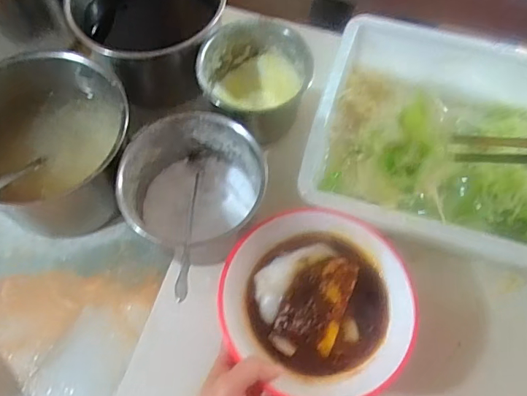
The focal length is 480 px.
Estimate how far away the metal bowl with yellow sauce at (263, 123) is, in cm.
62.5
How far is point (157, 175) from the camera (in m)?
0.51
